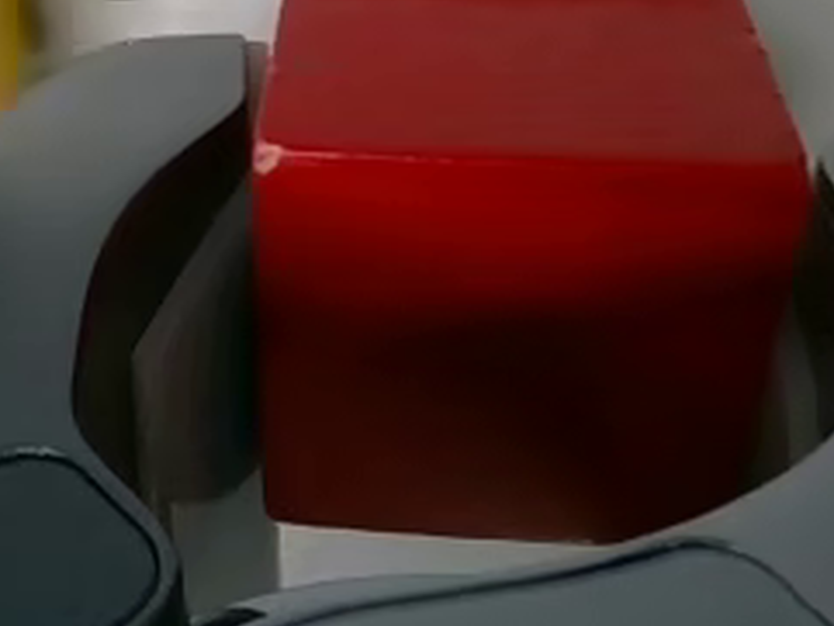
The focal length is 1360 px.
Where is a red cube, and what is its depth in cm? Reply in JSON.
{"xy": [524, 233], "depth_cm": 9.6}
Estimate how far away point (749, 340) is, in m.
0.10
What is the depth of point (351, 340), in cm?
10.2
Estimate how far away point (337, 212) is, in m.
0.10
